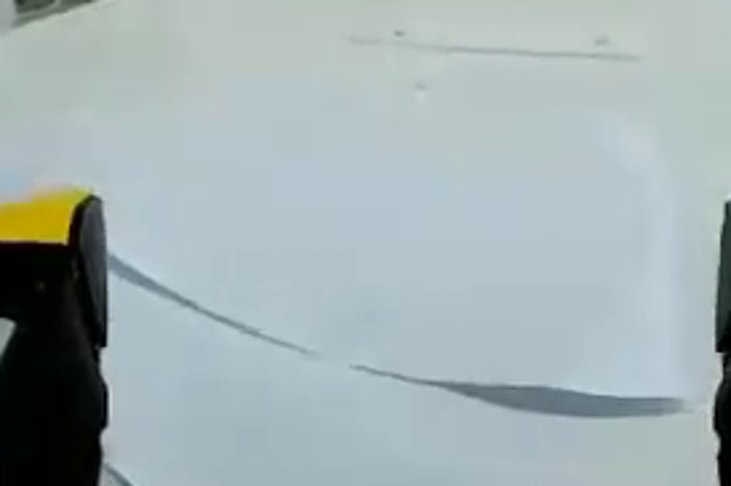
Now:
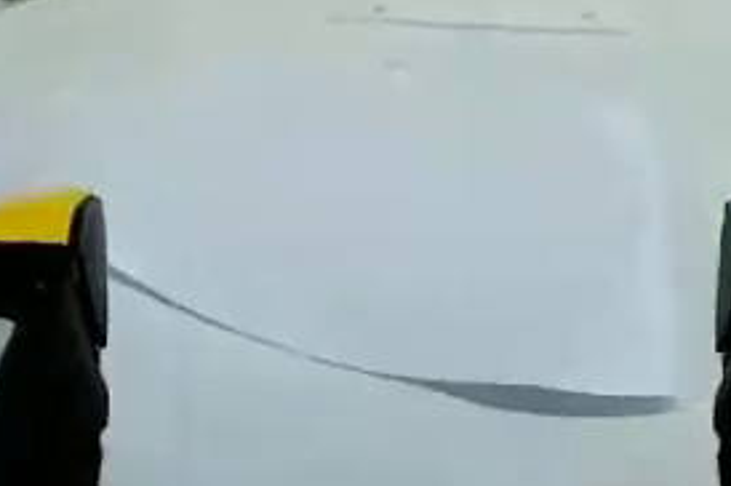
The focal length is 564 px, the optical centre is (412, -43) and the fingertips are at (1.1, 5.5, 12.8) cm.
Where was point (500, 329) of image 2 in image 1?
[511, 335]
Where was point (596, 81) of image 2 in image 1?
[608, 102]
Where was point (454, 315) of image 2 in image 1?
[468, 322]
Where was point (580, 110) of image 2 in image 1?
[590, 130]
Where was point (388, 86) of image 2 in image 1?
[399, 104]
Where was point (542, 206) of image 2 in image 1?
[554, 220]
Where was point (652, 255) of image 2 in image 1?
[657, 265]
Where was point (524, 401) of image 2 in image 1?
[532, 402]
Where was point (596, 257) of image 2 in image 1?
[604, 267]
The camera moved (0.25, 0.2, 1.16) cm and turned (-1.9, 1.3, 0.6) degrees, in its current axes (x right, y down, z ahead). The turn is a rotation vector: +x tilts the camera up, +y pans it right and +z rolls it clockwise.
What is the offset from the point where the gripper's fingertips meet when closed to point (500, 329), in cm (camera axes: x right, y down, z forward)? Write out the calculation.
Same point in image 1: (511, 335)
Lens distortion: too large to triangulate
Depth by eye ≈ 17.0 cm
Right of the camera ≈ 3.2 cm
Down from the camera ≈ 13.5 cm
From the fingertips = (right, down, depth) − fingertips = (3.2, 13.5, 17.0) − (1.1, 5.5, 12.8) = (2.1, 8.0, 4.2) cm
Between the fingers? no
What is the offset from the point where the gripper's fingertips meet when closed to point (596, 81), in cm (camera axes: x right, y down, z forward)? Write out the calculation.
Same point in image 1: (608, 102)
Lens distortion: too large to triangulate
Depth by eye ≈ 36.9 cm
Right of the camera ≈ 12.7 cm
Down from the camera ≈ 8.6 cm
From the fingertips = (right, down, depth) − fingertips = (12.7, 8.6, 36.9) − (1.1, 5.5, 12.8) = (11.6, 3.1, 24.1) cm
Between the fingers? no
